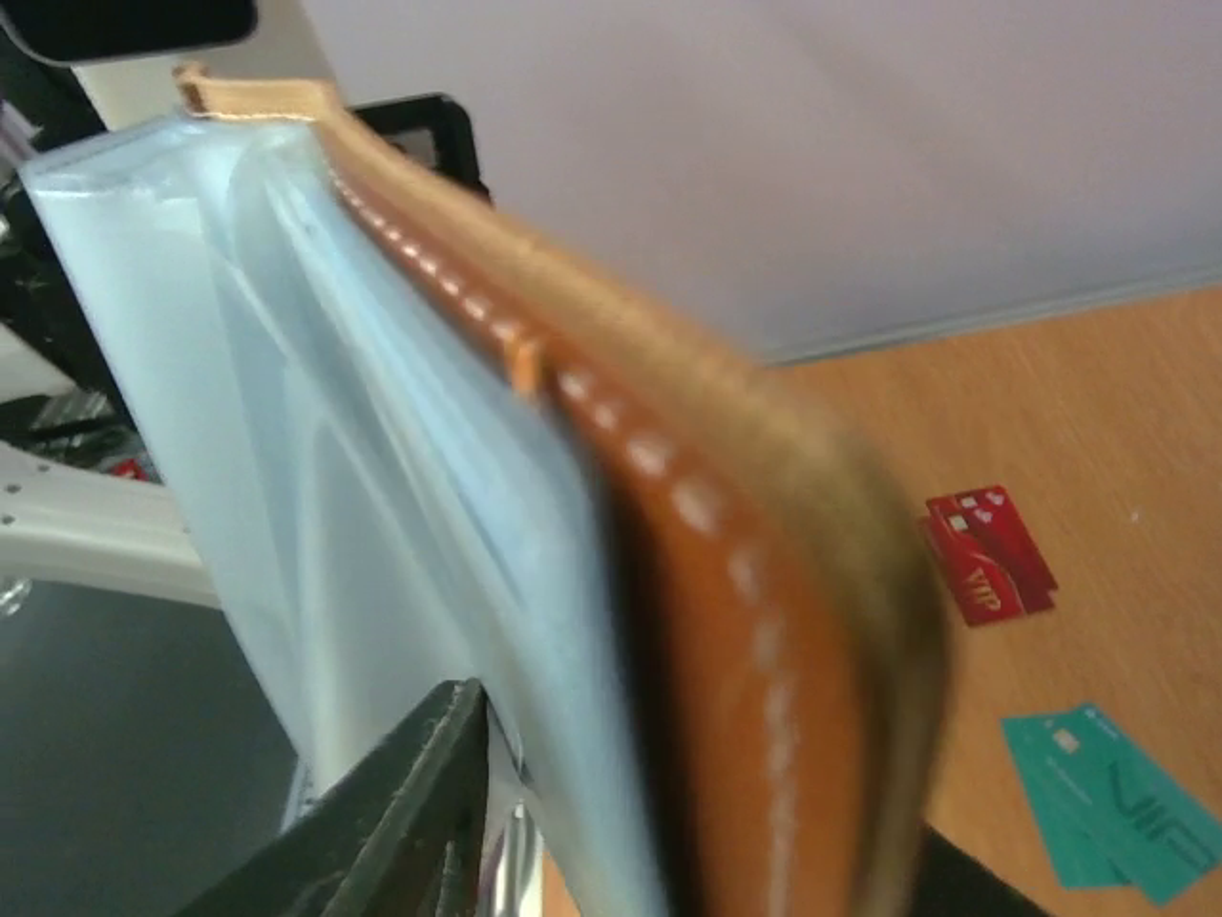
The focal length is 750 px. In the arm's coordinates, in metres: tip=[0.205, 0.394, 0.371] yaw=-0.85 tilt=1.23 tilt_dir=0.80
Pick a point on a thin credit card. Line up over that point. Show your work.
Thin credit card: pixel (1152, 830)
Spot straight below the gripper: below the picture
Gap right in the picture ≈ 0.202 m
Gap up in the picture ≈ 0.083 m
Picture right, in the arm's axes = (cos(yaw), sin(yaw)) = (cos(-0.85), sin(-0.85)) = (0.660, -0.751)
Picture up, in the arm's axes = (-sin(yaw), cos(yaw)) = (0.751, 0.660)
Move = gap right · picture right + gap up · picture up = 0.202 · (0.660, -0.751) + 0.083 · (0.751, 0.660) = (0.196, -0.097) m
Goal = tip + move = (0.205, 0.394) + (0.196, -0.097) = (0.401, 0.297) m
Length of the move = √(0.196² + (-0.097)²) = 0.219 m
Lined up before moving (within 0.02 m)? 0.219 ≥ 0.02, so no
